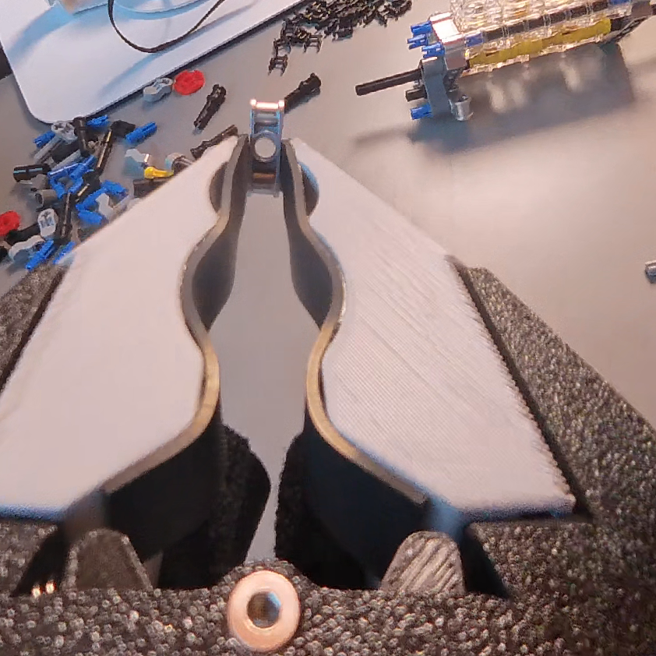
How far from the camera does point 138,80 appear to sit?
0.994ft

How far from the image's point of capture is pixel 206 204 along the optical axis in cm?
10.7

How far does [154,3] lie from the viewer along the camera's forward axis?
0.33 meters

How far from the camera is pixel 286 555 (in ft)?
0.66

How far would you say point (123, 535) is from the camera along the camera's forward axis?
0.227 ft
